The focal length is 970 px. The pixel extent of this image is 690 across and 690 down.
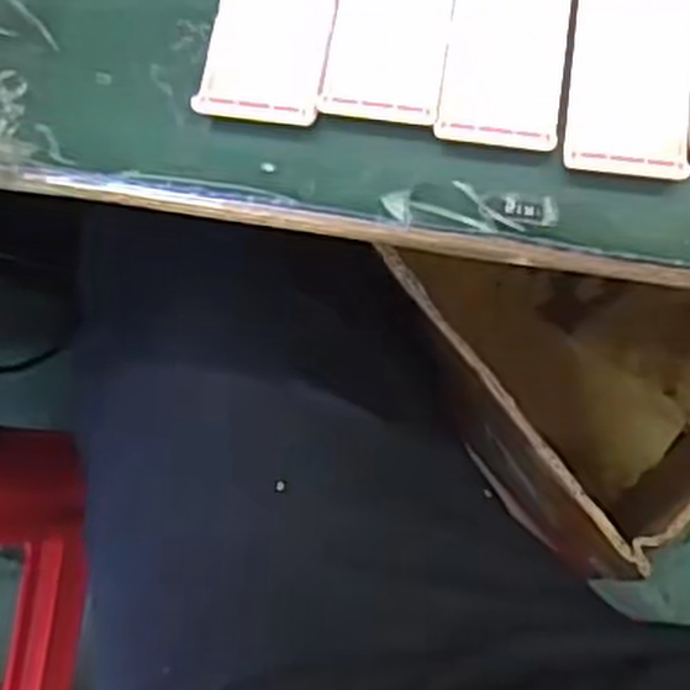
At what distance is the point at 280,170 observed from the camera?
0.32m

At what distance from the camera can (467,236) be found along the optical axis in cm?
31.4

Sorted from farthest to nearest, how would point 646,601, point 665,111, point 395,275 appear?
point 646,601 → point 395,275 → point 665,111

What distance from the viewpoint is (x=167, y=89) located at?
332 millimetres

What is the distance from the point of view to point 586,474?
2.925 ft

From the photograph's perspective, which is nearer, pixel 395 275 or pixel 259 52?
pixel 259 52

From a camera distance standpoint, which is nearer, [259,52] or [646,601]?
[259,52]

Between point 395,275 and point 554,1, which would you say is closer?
point 554,1

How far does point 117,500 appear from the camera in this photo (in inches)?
18.97

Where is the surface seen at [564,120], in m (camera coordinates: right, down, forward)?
(0.072, -0.074, 0.312)

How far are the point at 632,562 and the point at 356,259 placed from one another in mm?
202

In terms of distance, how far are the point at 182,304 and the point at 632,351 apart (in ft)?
1.94

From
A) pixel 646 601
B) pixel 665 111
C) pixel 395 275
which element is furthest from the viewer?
pixel 646 601

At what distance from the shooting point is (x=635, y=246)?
1.001 feet

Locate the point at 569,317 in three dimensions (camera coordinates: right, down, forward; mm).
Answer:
(225, -27, 963)

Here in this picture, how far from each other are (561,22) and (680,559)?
2.508 ft

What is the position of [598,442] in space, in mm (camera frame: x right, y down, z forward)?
(235, 90, 892)

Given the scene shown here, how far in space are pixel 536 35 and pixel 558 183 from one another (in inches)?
2.06

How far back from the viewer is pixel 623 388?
89.5 centimetres

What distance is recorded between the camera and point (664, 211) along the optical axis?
0.31 m

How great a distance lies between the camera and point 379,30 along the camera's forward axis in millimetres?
321

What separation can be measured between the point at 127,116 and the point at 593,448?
2.168 feet

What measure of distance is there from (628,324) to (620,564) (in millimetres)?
503
